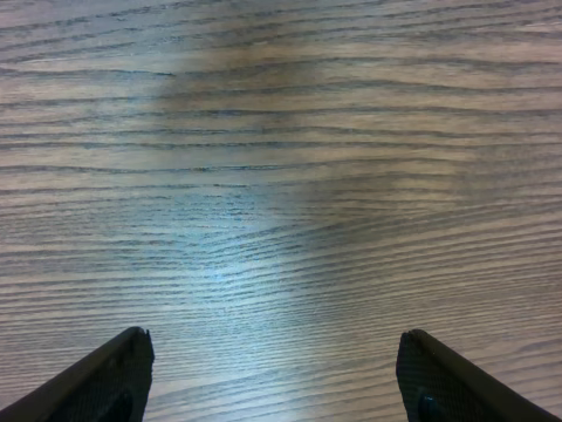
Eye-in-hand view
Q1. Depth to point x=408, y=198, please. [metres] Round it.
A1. It's roughly 0.16 m from the lens.

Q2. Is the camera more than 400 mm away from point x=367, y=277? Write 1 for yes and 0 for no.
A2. 0

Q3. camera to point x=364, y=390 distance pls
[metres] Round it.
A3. Maybe 0.22 m.

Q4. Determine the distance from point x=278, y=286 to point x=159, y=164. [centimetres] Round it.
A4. About 8 cm.

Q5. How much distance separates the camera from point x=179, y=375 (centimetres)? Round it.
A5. Looks like 20 cm.

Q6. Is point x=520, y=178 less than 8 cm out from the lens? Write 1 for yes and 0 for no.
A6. 0

